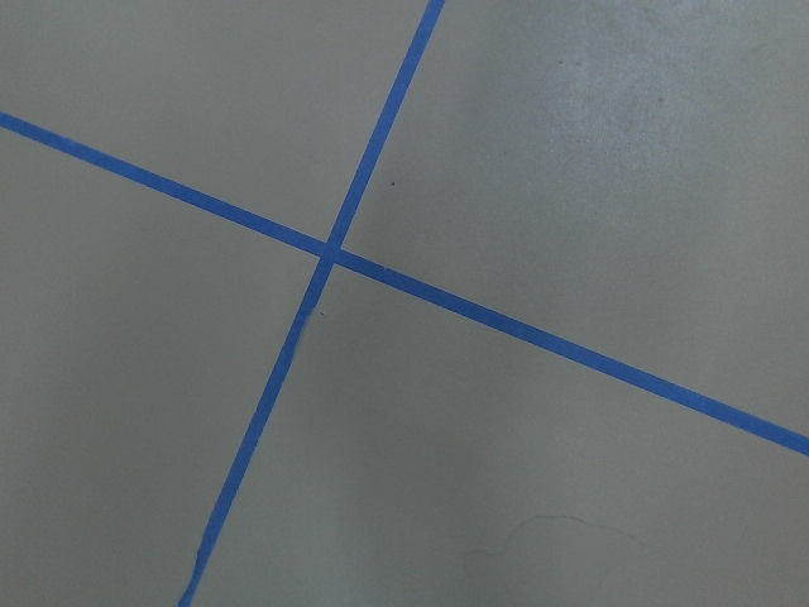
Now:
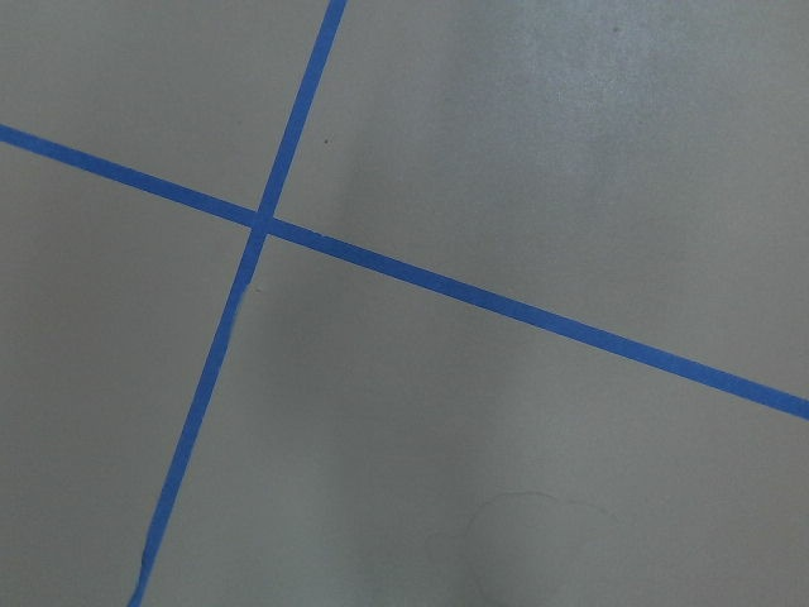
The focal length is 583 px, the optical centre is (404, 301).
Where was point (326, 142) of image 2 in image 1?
[393, 184]
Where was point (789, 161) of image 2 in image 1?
out of view
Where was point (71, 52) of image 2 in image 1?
[167, 90]
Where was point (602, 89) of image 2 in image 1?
[646, 151]
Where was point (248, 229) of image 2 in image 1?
[317, 258]
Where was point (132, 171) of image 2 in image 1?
[214, 199]
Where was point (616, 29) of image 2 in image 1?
[660, 99]
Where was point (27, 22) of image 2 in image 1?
[128, 61]
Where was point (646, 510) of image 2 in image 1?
[671, 538]
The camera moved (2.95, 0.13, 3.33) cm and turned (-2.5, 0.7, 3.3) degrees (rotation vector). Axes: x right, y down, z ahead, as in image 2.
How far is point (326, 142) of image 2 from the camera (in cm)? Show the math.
Same point in image 1: (393, 184)
Lens distortion: small
With the camera's turn undone = (393, 184) rotated by (2.5, -0.7, -3.3) degrees = (378, 158)
Parallax in x = 378 - 326 = 52 px
Pixels from centre = 378 - 404 = -26 px
Depth = (focal length · move right - pixels from centre · move ahead) / parallax = (583 · 2.95 - (-26) · 3.33) / 52 = (1719.85 - (-86.58)) / 52 = 1806.43 / 52 = 34.7 cm
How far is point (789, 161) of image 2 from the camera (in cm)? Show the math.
Same point in image 1: out of view, so can't triangulate
Depth ≈ 31.9 cm
